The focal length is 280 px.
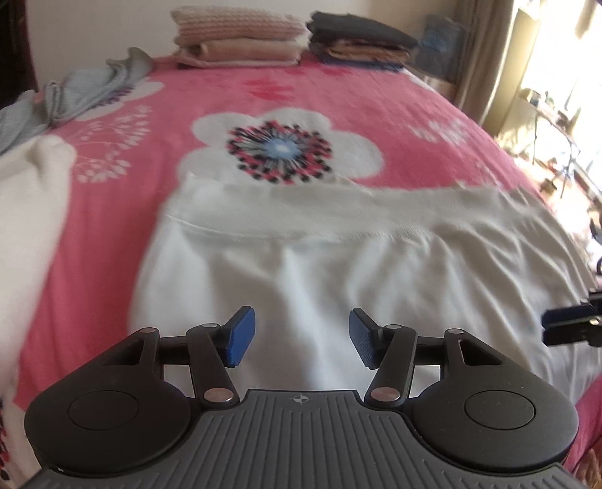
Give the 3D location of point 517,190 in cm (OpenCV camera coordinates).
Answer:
(31.0, -8.2, 31.4)

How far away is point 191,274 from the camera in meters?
0.191

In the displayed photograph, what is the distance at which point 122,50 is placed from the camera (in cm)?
101.5

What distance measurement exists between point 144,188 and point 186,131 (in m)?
0.120

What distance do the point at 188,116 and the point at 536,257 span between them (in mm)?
490

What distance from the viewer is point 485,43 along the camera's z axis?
1.014m

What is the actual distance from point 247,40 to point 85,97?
0.363 m

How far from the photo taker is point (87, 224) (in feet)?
0.703

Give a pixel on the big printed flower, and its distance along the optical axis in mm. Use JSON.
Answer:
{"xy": [280, 149], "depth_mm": 326}

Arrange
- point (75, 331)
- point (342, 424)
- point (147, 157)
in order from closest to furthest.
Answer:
point (342, 424) → point (75, 331) → point (147, 157)

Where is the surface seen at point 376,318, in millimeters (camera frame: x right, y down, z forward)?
(53, 51, 193)

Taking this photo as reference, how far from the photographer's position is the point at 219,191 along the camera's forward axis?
0.791ft

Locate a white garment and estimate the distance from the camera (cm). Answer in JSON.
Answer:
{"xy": [339, 286], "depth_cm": 20.5}

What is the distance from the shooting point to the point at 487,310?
199 mm

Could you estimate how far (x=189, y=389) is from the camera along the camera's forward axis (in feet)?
0.444

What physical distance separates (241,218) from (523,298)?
0.889ft

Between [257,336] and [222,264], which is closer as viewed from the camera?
[257,336]

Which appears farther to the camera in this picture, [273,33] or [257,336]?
[273,33]

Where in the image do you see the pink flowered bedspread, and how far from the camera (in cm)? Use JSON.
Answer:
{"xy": [339, 98], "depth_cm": 45.4}

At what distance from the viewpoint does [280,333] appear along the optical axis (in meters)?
0.168
